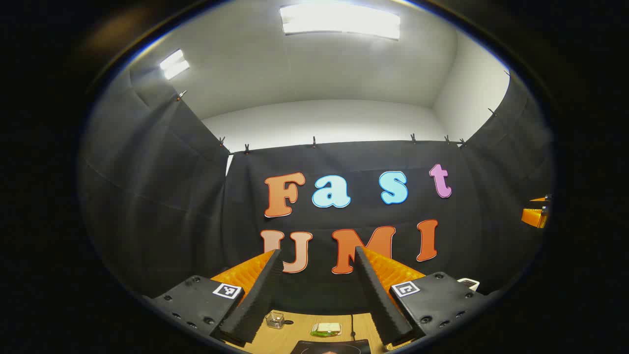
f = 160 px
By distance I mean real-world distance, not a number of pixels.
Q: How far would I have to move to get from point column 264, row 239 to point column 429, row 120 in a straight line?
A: Just about 2.430 m.
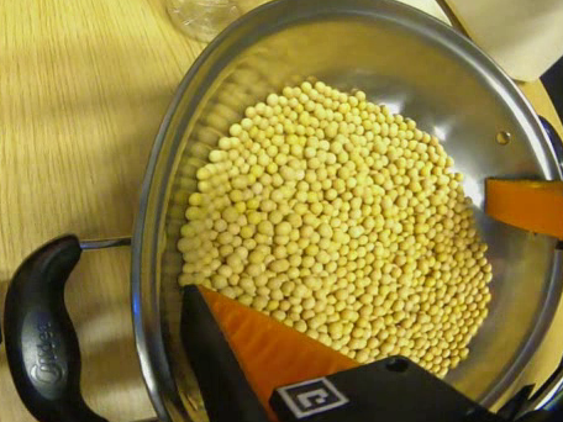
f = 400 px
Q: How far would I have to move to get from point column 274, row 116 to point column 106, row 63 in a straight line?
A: Just about 0.105 m.
